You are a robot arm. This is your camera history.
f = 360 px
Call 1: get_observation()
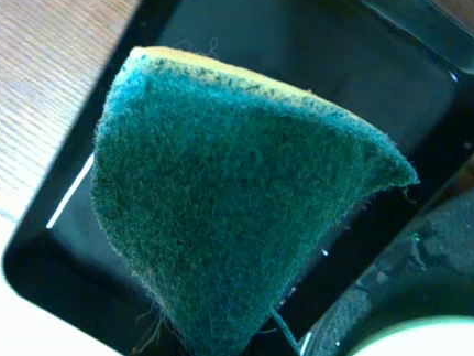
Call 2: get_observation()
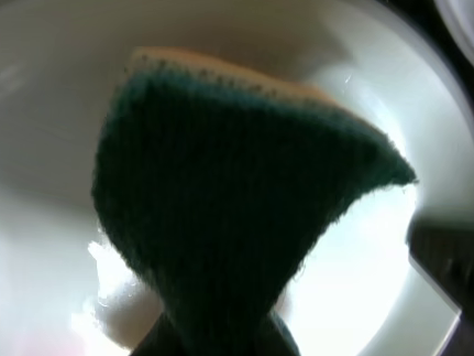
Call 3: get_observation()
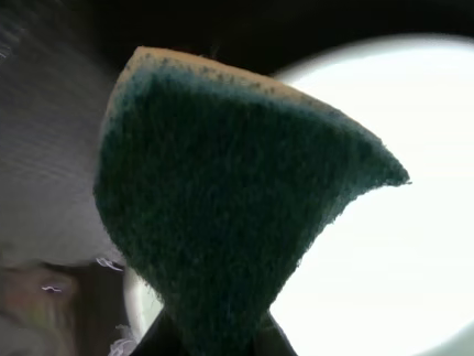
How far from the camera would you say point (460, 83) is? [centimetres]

Looks like 14.0 cm.

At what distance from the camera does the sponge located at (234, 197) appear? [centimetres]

Roughly 6.7 cm.

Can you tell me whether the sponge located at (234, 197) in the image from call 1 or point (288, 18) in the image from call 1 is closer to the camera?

The sponge located at (234, 197) in the image from call 1.

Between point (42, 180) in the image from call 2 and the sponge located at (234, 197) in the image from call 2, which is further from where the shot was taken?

Point (42, 180) in the image from call 2, it's more distant.

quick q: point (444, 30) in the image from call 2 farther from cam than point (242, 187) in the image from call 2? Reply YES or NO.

YES.

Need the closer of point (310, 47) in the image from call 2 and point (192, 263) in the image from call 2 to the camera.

Looks like point (192, 263) in the image from call 2.

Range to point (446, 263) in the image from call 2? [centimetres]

Looks like 11.9 cm.

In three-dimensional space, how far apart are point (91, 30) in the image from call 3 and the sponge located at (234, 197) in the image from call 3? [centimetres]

Estimated: 8.2 cm.

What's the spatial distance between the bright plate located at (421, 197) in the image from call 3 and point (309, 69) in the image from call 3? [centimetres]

It comes to 7.9 cm.

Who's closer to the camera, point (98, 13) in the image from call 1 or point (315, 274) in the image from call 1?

That's point (98, 13) in the image from call 1.

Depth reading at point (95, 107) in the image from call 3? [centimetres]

About 12.1 cm from the camera.

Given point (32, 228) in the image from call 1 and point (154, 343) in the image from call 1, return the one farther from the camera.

Point (32, 228) in the image from call 1 is the farther one.

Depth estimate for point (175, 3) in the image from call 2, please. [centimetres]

8.0 cm.

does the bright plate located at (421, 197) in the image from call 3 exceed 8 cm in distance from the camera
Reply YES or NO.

YES.

